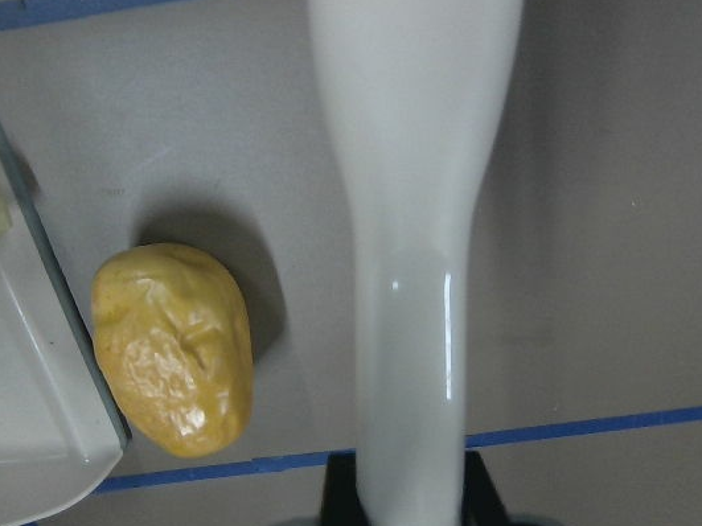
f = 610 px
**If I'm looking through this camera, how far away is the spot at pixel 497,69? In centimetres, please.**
11.4 centimetres

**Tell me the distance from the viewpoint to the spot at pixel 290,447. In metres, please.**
0.329 metres

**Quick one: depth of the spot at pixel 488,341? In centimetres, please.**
29.9 centimetres

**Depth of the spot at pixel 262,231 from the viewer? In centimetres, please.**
27.0 centimetres

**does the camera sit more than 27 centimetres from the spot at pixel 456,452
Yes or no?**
no

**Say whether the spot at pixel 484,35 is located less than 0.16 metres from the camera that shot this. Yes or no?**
yes

